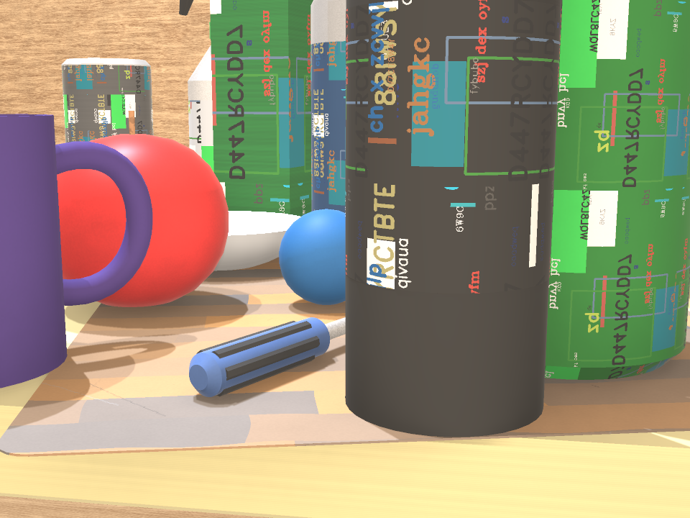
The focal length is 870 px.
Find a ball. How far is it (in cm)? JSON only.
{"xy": [315, 257], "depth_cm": 36.9}
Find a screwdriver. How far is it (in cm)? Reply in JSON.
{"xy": [261, 355], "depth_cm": 27.7}
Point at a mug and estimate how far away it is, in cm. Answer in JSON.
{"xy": [39, 242], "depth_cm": 28.4}
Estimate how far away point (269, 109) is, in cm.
59.0
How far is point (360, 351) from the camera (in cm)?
24.8
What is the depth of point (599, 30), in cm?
26.1
